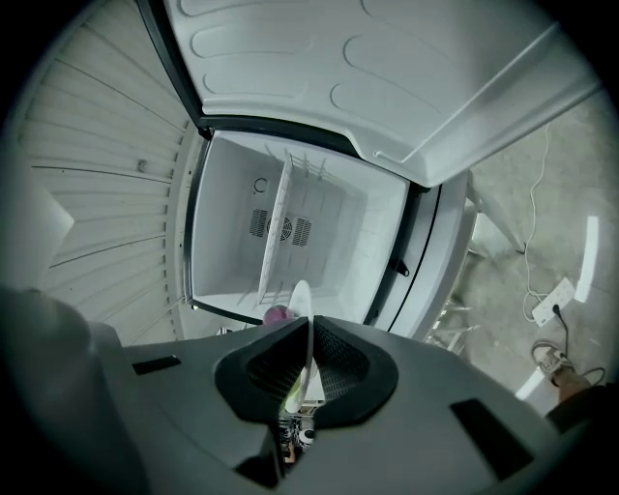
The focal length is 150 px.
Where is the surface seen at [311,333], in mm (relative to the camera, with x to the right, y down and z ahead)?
(0, 64, 100)

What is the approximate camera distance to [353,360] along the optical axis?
65 millimetres

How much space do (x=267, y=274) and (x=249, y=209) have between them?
22.9 cm

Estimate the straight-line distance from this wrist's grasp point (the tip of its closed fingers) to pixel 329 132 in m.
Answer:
0.24

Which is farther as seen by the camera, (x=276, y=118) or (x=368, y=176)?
(x=368, y=176)

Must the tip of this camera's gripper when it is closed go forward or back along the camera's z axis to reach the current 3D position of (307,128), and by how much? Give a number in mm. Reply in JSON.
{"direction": "forward", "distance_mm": 74}

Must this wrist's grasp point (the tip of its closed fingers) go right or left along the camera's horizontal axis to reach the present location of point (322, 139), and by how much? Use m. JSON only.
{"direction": "right", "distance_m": 0.024}

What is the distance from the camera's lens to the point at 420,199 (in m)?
0.28

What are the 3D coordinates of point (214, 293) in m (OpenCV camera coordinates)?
(-0.244, 0.115, 0.315)

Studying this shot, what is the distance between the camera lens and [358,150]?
0.17 metres

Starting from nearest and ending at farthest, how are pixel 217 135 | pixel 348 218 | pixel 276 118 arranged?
pixel 276 118 → pixel 217 135 → pixel 348 218

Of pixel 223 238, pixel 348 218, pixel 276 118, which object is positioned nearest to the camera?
pixel 276 118

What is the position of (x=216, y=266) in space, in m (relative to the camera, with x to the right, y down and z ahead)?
(-0.255, 0.051, 0.346)

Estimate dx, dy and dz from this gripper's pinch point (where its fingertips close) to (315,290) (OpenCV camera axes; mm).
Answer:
(20, 93, 374)

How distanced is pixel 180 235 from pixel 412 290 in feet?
8.45

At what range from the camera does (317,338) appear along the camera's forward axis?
0.10m

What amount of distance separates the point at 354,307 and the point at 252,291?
0.28m

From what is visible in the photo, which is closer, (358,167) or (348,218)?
(358,167)

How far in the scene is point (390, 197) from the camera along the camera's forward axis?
30.0cm

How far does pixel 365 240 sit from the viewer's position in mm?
399

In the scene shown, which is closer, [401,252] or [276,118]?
[276,118]

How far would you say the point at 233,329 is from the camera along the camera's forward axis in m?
3.56

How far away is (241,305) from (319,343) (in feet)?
0.95

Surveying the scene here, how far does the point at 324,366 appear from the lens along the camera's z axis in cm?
8.8

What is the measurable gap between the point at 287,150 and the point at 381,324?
1.473ft

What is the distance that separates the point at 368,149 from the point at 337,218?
0.31 metres

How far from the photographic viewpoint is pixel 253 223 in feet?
1.49
